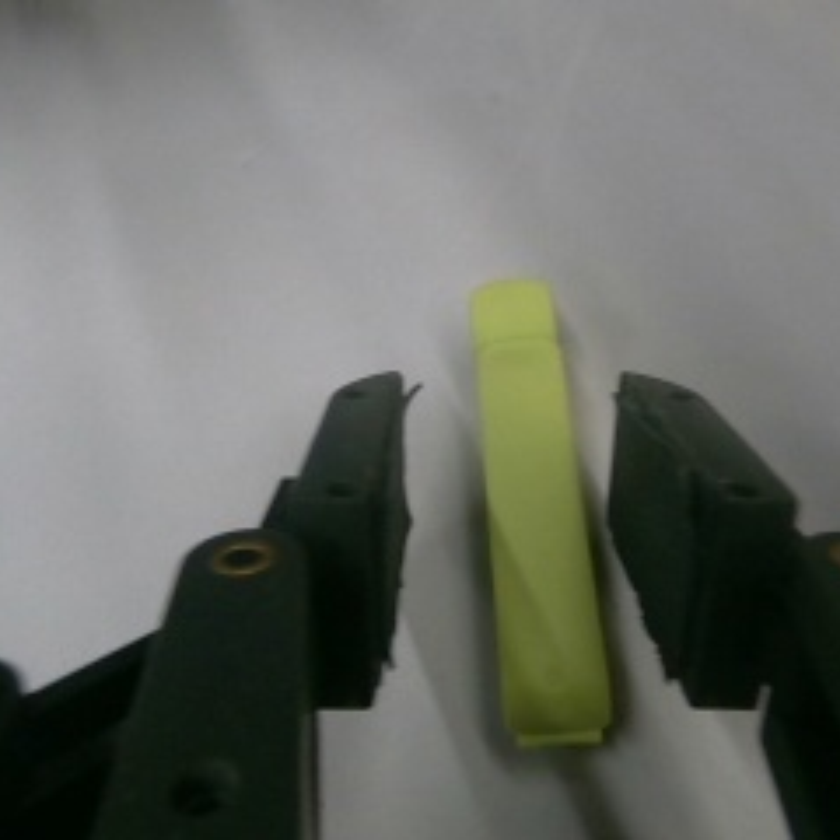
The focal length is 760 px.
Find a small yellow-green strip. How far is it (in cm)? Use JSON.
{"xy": [537, 526], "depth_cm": 10.1}
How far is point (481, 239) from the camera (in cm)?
14.0
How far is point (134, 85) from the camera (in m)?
0.173
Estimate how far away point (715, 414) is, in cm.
8.5
